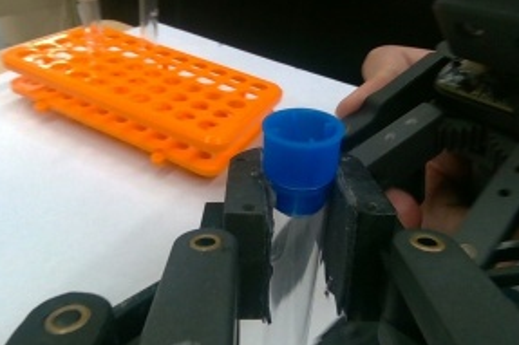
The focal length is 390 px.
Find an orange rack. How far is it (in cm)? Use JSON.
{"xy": [183, 107], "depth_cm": 32.4}
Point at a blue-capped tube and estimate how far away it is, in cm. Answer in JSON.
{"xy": [302, 132], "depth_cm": 11.0}
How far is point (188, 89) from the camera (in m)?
0.36
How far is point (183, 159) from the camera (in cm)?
31.6
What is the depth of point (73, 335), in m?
0.06
